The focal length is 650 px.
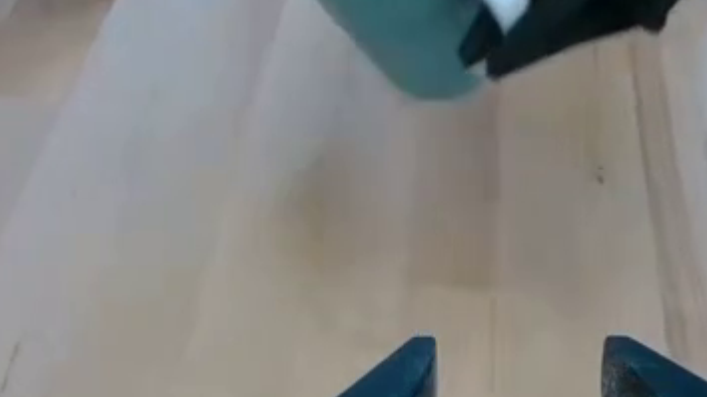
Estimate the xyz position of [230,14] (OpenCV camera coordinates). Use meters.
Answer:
(-0.073, -0.113, 0.425)

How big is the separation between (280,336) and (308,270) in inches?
1.48

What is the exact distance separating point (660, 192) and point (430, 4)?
0.21 m

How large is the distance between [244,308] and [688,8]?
1.339 feet

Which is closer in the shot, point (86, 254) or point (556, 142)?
point (86, 254)

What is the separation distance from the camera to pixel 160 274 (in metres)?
0.32

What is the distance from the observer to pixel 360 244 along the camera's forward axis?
0.34 meters

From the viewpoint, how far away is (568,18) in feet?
0.80

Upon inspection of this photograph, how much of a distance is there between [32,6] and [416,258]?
26.9 centimetres

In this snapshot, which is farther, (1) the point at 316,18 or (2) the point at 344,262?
(1) the point at 316,18

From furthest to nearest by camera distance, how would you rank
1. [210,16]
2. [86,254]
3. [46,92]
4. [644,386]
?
1. [210,16]
2. [46,92]
3. [86,254]
4. [644,386]

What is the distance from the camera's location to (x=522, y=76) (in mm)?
421

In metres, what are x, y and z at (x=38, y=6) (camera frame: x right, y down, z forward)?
(-0.179, -0.110, 0.415)

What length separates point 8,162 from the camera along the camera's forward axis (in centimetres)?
35.3

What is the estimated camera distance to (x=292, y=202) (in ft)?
1.16

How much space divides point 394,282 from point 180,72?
6.95 inches

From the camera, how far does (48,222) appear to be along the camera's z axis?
33.6 centimetres

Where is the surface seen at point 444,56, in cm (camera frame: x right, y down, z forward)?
(4.1, -6.2, 28.6)

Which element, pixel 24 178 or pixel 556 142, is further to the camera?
pixel 556 142

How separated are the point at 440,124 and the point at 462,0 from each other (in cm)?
13.0

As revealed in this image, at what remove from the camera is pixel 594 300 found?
33.2 centimetres

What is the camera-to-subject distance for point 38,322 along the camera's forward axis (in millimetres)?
308

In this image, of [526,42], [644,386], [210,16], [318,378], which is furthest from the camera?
[210,16]
